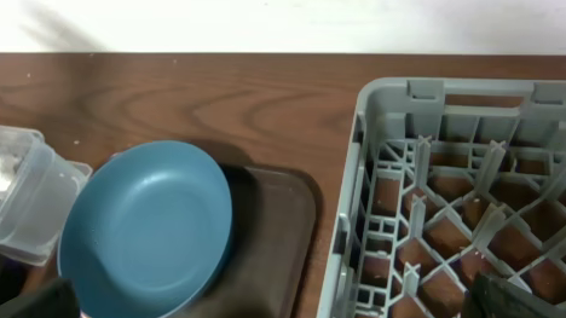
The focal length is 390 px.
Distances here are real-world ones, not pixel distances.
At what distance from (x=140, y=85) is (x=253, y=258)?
12.99 inches

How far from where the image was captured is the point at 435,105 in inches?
14.11

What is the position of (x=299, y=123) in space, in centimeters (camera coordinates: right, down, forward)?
(1.9, -4.2, 47.5)

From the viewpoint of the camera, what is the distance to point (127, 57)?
24.35 inches

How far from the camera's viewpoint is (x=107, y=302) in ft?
1.29

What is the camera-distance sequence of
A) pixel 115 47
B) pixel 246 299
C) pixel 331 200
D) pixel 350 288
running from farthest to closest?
pixel 115 47 > pixel 331 200 > pixel 246 299 > pixel 350 288

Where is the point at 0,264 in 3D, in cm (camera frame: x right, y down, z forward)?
(-33.2, 12.4, 44.0)

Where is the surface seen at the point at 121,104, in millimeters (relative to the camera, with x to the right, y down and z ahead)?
(-239, -80, 570)

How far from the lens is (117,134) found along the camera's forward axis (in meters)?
0.54

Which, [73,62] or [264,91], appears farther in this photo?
[73,62]

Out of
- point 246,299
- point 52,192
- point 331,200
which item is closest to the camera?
point 246,299

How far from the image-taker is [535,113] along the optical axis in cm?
33.5

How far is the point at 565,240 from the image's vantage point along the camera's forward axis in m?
0.32

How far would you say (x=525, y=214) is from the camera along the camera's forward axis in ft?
1.17

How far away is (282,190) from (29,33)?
54.1cm

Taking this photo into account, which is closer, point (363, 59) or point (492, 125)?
point (492, 125)

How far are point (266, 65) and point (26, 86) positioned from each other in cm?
43.8

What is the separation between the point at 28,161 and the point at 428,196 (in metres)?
0.42

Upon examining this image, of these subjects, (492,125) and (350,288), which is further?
(492,125)

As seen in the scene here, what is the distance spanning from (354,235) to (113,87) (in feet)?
1.47

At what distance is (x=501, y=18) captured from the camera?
414mm

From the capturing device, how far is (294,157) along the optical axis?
0.45 m

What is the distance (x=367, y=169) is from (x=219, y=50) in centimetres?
29.9
